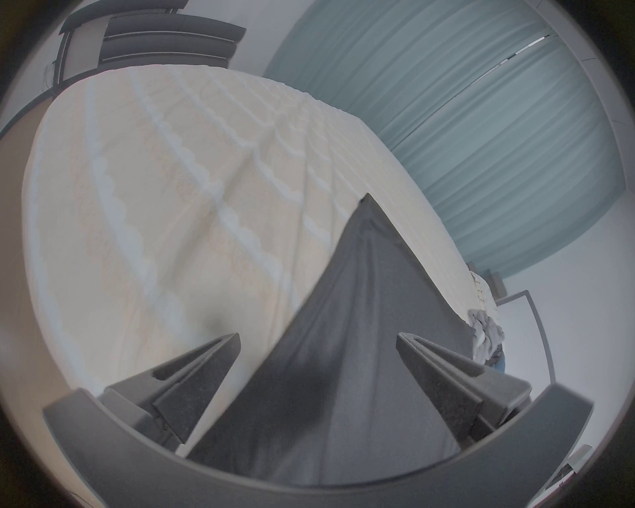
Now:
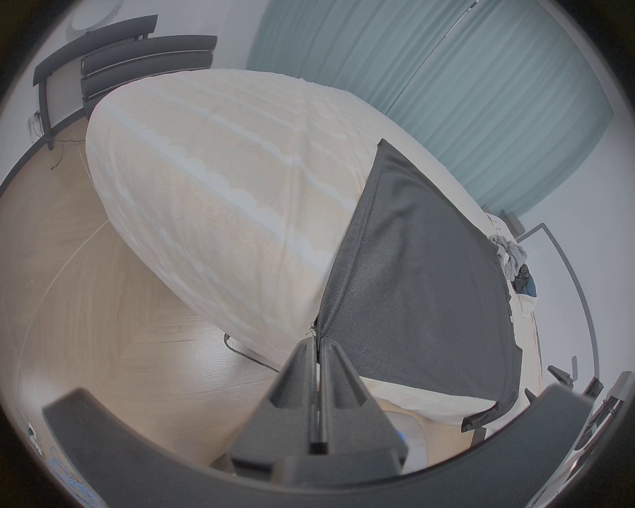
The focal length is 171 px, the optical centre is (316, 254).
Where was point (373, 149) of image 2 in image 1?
[346, 212]
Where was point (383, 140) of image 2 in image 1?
[368, 195]
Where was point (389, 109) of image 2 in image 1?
[396, 145]
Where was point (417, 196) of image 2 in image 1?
[383, 301]
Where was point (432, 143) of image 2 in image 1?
[433, 190]
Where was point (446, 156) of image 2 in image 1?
[444, 206]
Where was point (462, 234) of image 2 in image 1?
[434, 338]
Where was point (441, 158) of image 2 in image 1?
[438, 207]
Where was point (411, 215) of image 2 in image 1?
[356, 348]
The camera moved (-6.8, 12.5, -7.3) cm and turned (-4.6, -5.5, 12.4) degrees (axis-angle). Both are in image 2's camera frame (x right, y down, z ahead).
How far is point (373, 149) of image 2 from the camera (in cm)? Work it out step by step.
Same point in image 1: (346, 212)
Lens distortion: too large to triangulate
Depth ≈ 31.3 cm
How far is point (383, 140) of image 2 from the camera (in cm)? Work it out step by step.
Same point in image 1: (368, 195)
Lens distortion: too large to triangulate
Depth ≈ 34.6 cm
